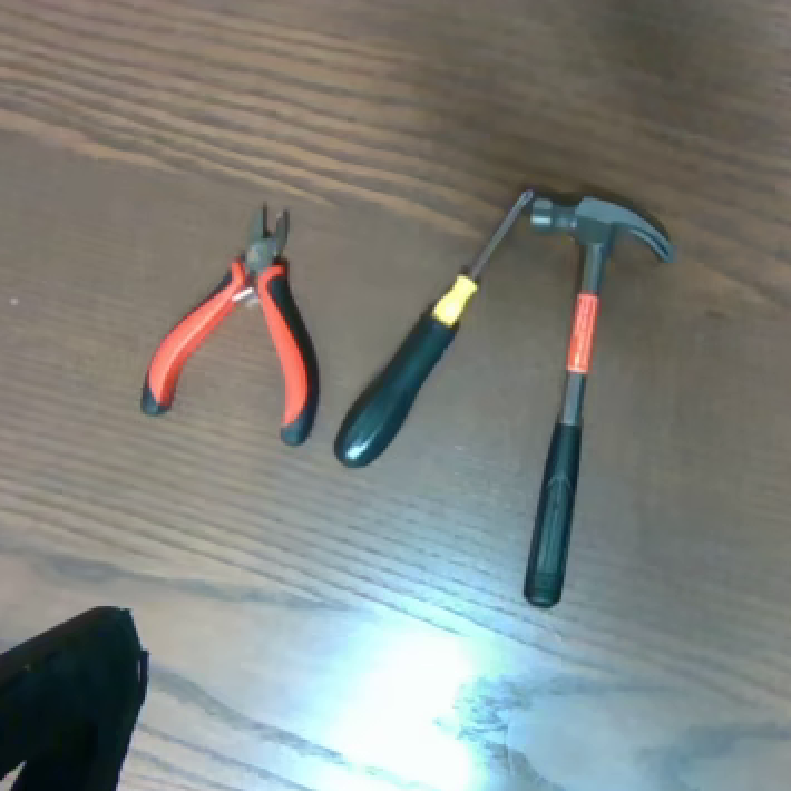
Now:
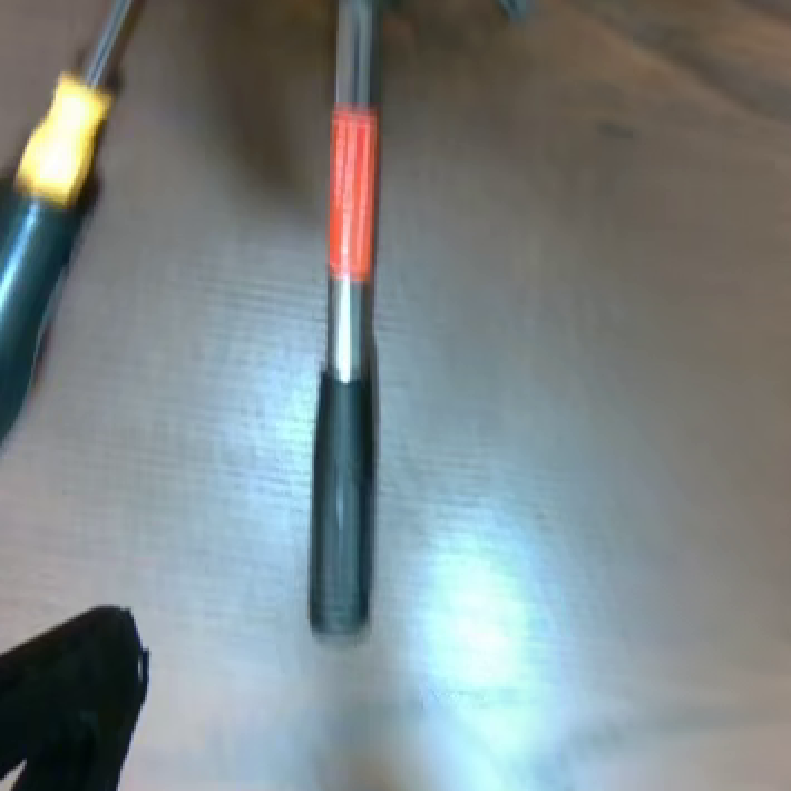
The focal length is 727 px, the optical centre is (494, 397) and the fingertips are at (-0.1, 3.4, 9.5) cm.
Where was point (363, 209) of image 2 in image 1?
[588, 338]
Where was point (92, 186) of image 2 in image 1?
[458, 323]
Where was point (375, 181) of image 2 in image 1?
[595, 327]
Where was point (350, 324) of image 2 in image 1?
[574, 394]
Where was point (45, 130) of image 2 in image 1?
[449, 295]
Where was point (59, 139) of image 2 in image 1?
[454, 300]
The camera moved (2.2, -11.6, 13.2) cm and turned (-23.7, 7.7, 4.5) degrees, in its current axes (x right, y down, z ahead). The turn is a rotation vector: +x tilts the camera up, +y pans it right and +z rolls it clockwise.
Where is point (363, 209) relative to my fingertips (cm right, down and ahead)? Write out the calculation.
In image 1: (588, 338)
Lens distortion: small
With the camera's turn undone = (588, 338) rotated by (23.7, -7.7, -4.5) degrees = (476, 2)
Shift in y = 2 - 209 = -207 px
Pixels from centre = 2 - 397 = -395 px
Depth = (focal length * move down - pixels from centre * move ahead) / shift = (727 * (-11.6) - (-395) * 13.2) / (-207) = (-8433.2 - (-5214)) / (-207) = -3219.2 / (-207) = 15.6 cm
Right of the camera = (x - centre x) * depth / focal length = (363 - 494) * 15.6 / 727 = -2.8 cm
Down from the camera = (y - centre y) * depth / focal length = (209 - 397) * 15.6 / 727 = -4.0 cm
Offset = (right, down, depth) - fingertips = (-2.8, -4.0, 15.6) - (-0.1, 3.4, 9.5) = (-2.7, -7.4, 6.1) cm
Is that point where the fingertips would close? no
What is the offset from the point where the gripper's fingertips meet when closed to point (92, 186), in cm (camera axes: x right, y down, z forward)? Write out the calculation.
In image 1: (458, 323)
Lens distortion: small
With the camera's turn undone = (458, 323) rotated by (23.7, -7.7, -4.5) degrees = (325, -11)
Shift in x = 325 - 92 = 233 px
Pixels from centre = 325 - 494 = -169 px
Depth = (focal length * move right - pixels from centre * move ahead) / shift = (727 * 2.2 - (-169) * 13.2) / 233 = (1599.4 - (-2230.8)) / 233 = 3830.2 / 233 = 16.4 cm
Right of the camera = (x - centre x) * depth / focal length = (92 - 494) * 16.4 / 727 = -9.1 cm
Down from the camera = (y - centre y) * depth / focal length = (186 - 397) * 16.4 / 727 = -4.8 cm
Offset = (right, down, depth) - fingertips = (-9.1, -4.8, 16.4) - (-0.1, 3.4, 9.5) = (-9.0, -8.2, 6.9) cm
Is that point where the fingertips would close? no
